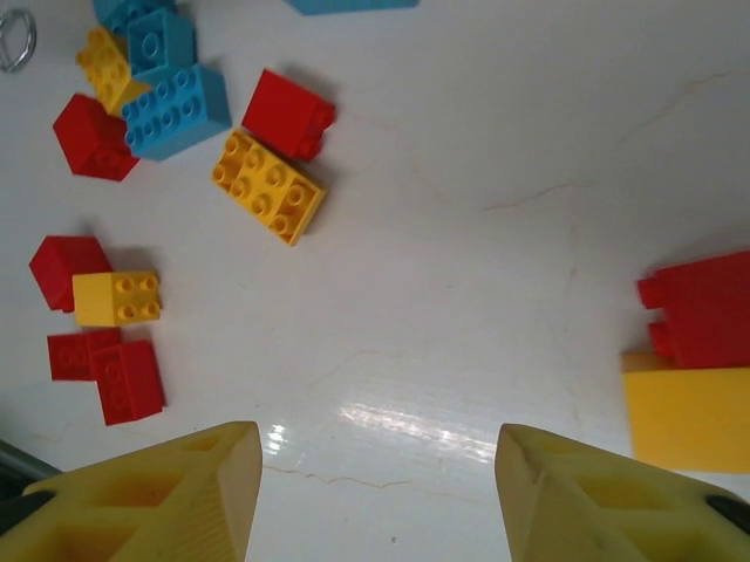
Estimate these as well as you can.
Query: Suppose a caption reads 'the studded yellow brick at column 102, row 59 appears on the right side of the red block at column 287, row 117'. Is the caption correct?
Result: no
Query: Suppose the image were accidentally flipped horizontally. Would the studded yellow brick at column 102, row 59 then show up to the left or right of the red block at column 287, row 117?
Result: right
